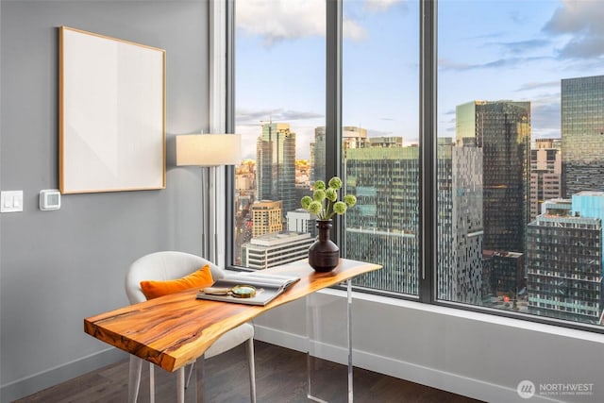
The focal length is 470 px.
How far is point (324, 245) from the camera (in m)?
2.398
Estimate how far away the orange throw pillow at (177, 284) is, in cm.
221.7
